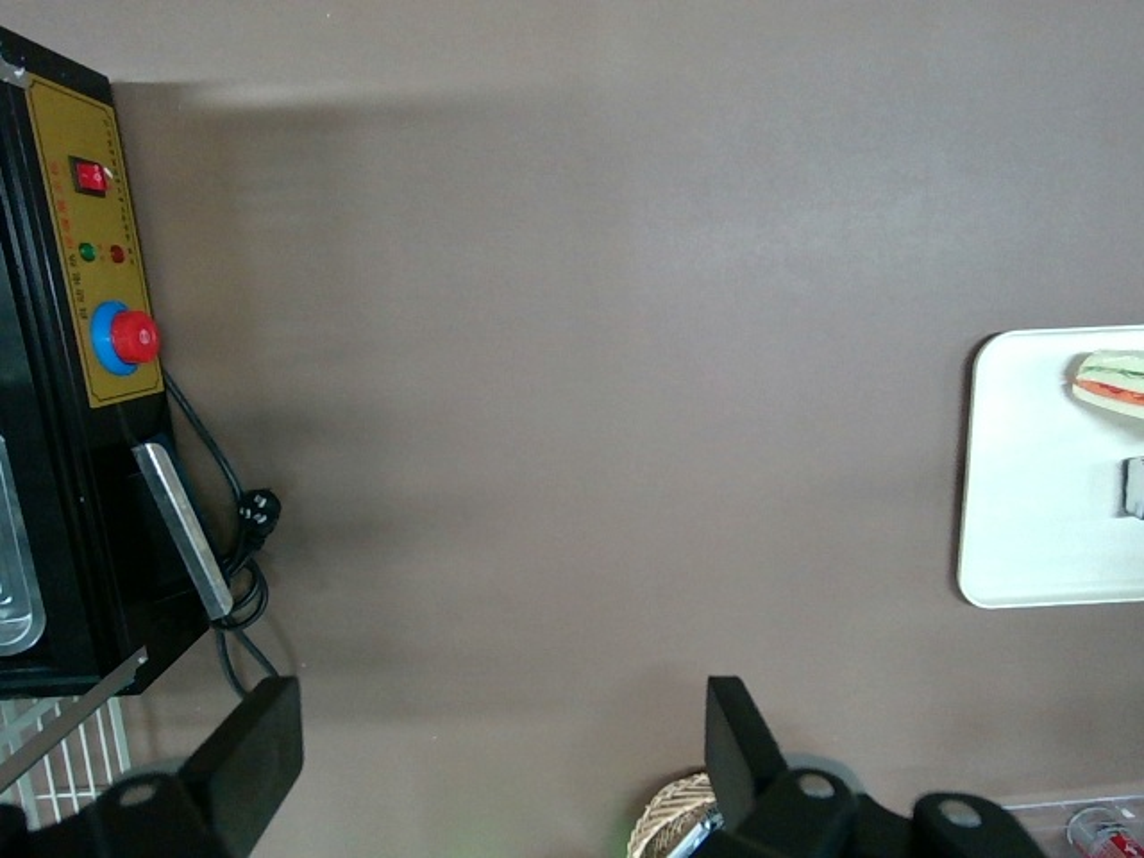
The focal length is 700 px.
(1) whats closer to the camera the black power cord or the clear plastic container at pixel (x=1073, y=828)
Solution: The black power cord
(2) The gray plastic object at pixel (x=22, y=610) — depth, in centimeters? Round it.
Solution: Roughly 46cm
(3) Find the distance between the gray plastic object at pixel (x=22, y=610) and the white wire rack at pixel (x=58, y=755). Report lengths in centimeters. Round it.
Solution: Roughly 25cm
